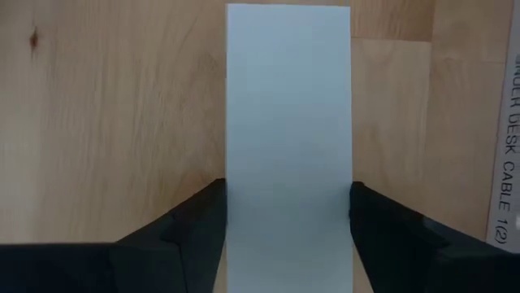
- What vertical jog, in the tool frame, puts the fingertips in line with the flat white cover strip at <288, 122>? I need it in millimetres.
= up: 28
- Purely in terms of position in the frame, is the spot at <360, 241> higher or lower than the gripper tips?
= lower
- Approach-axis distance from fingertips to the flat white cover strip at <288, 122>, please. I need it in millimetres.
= 7
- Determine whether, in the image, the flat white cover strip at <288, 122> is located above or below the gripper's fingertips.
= above
